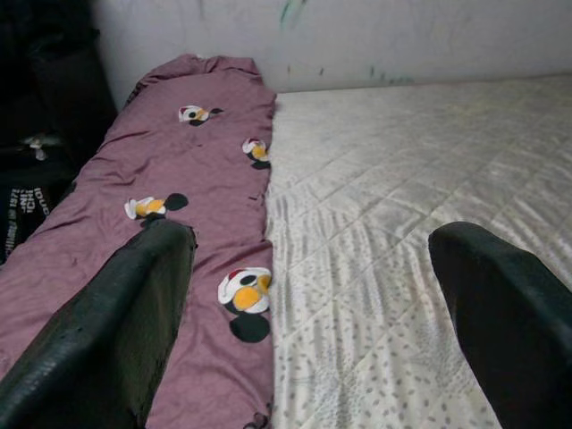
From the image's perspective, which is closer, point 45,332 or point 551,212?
point 45,332

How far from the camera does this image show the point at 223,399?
42.1 centimetres

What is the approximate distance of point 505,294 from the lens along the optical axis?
0.071 meters

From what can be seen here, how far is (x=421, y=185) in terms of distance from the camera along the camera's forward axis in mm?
806

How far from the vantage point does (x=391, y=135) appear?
40.24 inches

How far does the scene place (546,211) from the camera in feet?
2.314

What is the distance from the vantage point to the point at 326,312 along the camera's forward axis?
54.8 centimetres

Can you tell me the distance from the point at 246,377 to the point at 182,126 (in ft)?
2.686

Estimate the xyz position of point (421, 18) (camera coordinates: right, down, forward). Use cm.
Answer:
(46.6, -66.7, 125.1)

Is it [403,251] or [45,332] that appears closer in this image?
[45,332]

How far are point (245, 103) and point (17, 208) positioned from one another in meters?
0.768

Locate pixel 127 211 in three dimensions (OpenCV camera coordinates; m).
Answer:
(-0.332, -0.001, 0.763)

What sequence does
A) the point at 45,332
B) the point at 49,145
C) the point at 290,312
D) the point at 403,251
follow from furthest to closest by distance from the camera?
the point at 49,145, the point at 403,251, the point at 290,312, the point at 45,332

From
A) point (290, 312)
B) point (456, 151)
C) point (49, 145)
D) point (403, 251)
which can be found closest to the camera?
point (290, 312)

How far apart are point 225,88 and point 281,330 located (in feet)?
2.974

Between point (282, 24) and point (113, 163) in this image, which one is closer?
point (113, 163)

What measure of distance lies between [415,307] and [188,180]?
55.7 centimetres

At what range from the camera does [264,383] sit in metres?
0.448

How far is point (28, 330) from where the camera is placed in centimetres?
52.5

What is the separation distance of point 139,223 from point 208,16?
859 millimetres

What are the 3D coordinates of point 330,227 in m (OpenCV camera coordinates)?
(0.085, 0.030, 0.708)

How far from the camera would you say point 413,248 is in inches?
25.45
